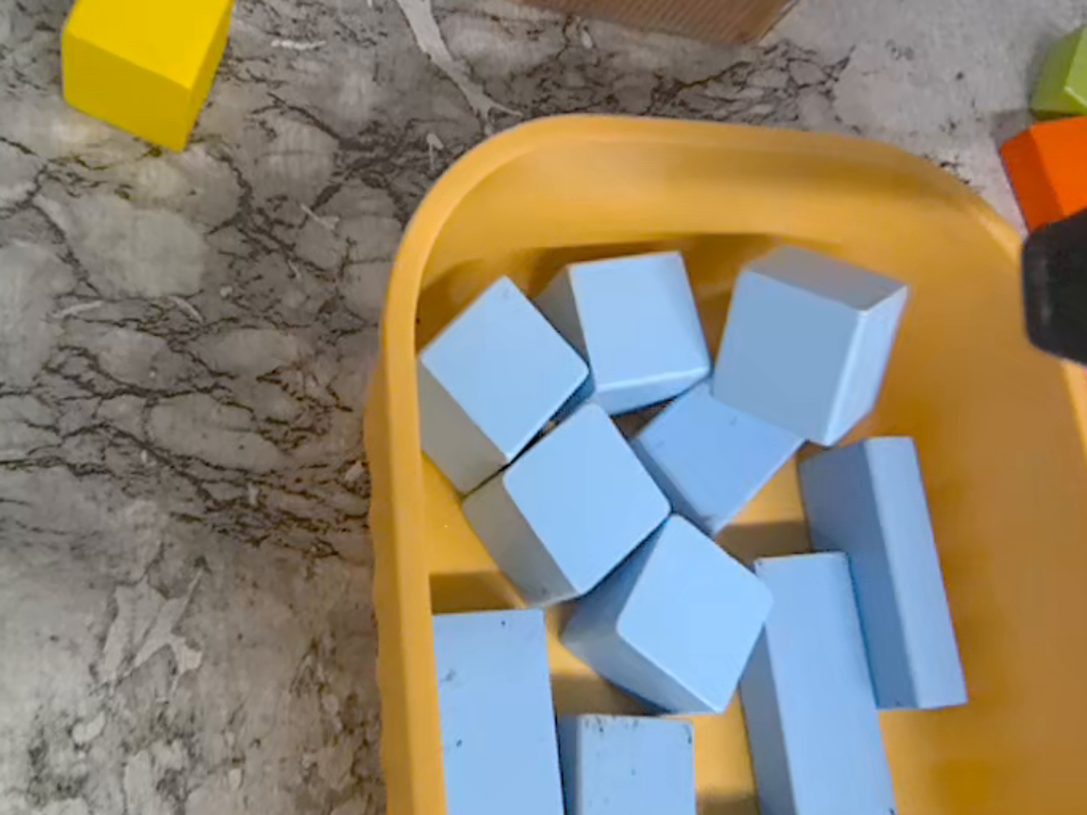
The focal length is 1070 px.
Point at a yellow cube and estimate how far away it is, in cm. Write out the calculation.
Location: (145, 27)
Edges: (74, 5), (215, 67)
Span in the image = sqrt((215 - 74)^2 + (67 - 5)^2) = 154 px
Real span ≈ 3.2 cm
Distance = focal length * real span / span in the image = 1070 * 3.2 / 154 = 22.2 cm
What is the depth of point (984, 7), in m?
0.36
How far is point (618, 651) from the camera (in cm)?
23.1
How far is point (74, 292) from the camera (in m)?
0.24
